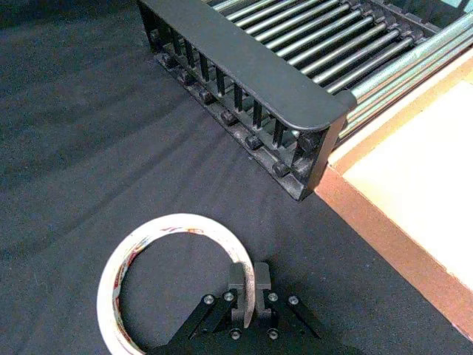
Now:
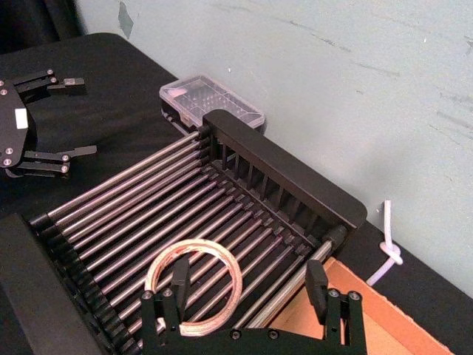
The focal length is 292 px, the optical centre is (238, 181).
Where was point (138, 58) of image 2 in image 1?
out of view
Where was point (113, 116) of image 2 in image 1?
out of view
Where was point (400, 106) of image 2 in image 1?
out of view
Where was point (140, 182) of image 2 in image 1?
out of view
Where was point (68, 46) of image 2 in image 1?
out of view
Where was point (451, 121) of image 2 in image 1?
out of view
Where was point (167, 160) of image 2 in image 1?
out of view
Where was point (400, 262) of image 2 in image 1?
out of view
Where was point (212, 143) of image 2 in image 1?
out of view
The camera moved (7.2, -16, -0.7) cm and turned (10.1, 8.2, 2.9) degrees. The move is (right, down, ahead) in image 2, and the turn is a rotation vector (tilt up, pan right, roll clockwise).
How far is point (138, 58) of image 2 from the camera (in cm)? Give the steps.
In image 1: out of view, so can't triangulate
Depth ≈ 62.1 cm
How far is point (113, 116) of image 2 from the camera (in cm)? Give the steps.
In image 1: out of view, so can't triangulate
Depth ≈ 48.6 cm
